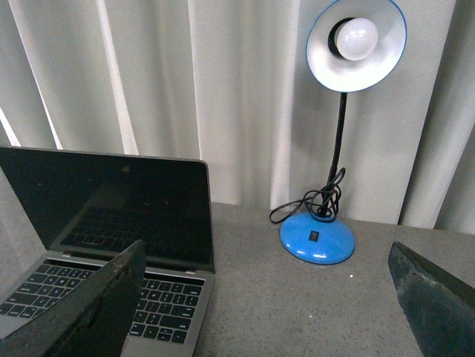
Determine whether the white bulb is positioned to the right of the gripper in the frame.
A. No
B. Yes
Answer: B.
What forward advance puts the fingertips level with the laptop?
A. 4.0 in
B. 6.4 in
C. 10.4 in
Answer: C.
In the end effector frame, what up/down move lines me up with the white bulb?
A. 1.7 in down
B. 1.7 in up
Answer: B.
